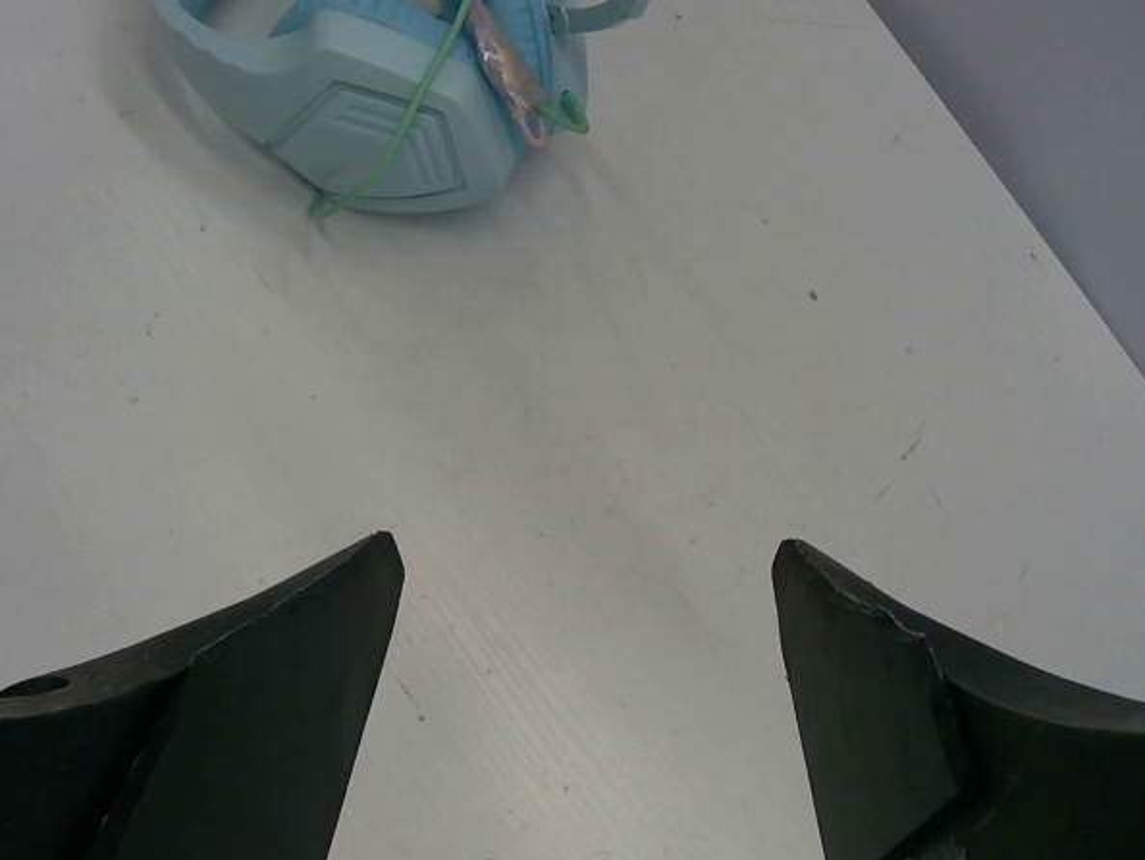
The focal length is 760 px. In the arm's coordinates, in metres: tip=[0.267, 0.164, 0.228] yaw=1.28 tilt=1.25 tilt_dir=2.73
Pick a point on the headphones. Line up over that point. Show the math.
Headphones: pixel (392, 114)
Where the gripper would land: (441, 658)
Error right in the picture ~ -0.050 m
Error up in the picture ~ 0.224 m
Picture right, in the arm's axes = (cos(yaw), sin(yaw)) = (cos(1.28), sin(1.28)) = (0.287, 0.958)
Picture up, in the arm's axes = (-sin(yaw), cos(yaw)) = (-0.958, 0.287)
Move = error right * picture right + error up * picture up = -0.050 * (0.287, 0.958) + 0.224 * (-0.958, 0.287) = (-0.229, 0.016) m
Target = tip + move = (0.267, 0.164) + (-0.229, 0.016) = (0.038, 0.180) m
Length of the move = sqrt((-0.229)**2 + 0.016**2) = 0.230 m
Lined up to begin with (within 0.02 m)? 0.230 >= 0.02, so no
